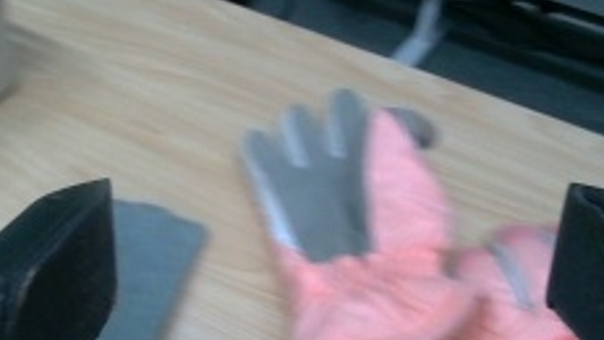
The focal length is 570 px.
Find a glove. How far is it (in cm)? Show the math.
Position in the image: (351, 200)
Edges: (282, 272), (448, 235)
Apparent span = sqrt((448 - 282)**2 + (272 - 235)**2) = 170 px
Real span ~ 8.7 cm
Distance = focal length * real span / apparent span = 570 * 8.7 / 170 = 29.2 cm
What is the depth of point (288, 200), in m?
0.31
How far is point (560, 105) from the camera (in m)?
1.50
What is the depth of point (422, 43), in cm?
160.1
